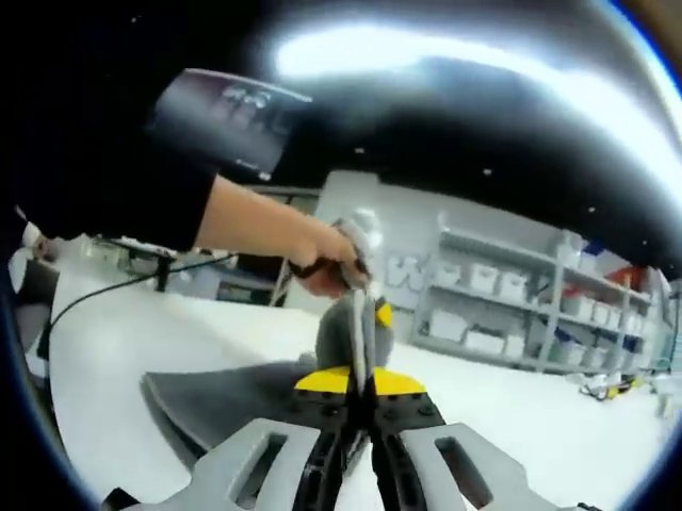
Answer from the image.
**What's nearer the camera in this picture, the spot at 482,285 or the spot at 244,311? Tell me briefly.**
The spot at 244,311, it seems.

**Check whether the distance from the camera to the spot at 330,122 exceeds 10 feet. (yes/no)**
No

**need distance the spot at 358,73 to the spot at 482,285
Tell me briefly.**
Roughly 7.7 feet in a straight line.

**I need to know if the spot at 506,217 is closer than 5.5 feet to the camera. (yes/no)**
No

